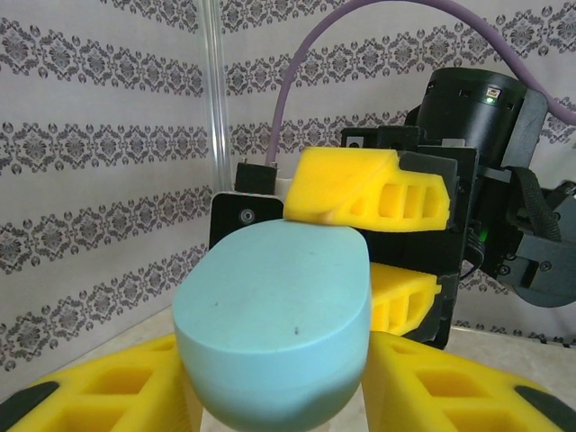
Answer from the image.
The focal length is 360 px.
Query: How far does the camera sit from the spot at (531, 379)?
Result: around 467 mm
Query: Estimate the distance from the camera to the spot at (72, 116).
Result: around 549 mm
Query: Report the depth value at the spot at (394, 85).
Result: around 646 mm
